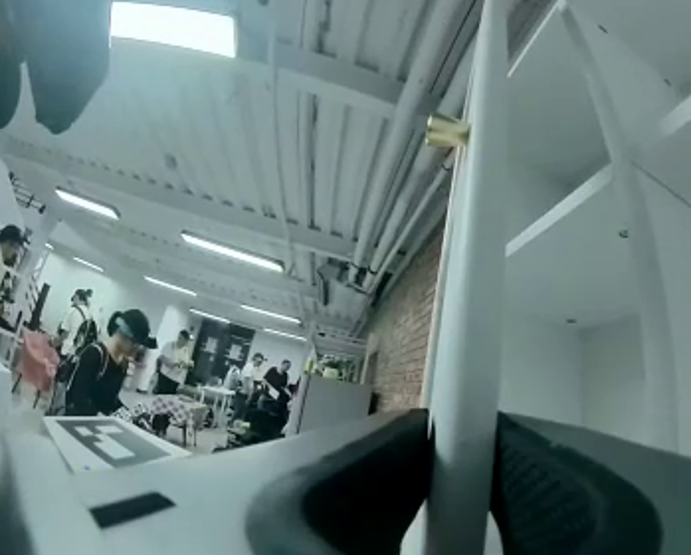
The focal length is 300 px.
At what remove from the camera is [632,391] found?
0.794ft

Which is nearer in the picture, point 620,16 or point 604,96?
point 604,96

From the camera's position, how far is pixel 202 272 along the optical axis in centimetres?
456.0

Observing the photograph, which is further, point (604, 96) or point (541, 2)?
point (541, 2)

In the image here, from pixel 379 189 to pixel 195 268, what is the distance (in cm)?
382.1

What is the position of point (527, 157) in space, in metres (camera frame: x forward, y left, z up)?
(0.447, -0.316, 0.224)

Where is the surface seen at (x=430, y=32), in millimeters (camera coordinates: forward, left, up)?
(791, -216, 804)

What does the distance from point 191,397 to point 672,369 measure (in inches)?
210.94

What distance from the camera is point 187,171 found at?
9.200ft

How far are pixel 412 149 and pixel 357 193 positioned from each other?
726 millimetres

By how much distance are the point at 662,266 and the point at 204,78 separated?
2319mm

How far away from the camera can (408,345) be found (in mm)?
1717

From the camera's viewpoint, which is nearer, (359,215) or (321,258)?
(359,215)

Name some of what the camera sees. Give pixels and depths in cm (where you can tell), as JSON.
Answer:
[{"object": "door", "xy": [468, 284], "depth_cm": 9.7}, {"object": "knob", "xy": [446, 131]}]

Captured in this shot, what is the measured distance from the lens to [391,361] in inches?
83.11

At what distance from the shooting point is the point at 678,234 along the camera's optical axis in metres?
0.091

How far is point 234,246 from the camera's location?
3413mm

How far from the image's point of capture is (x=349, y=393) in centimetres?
219.5
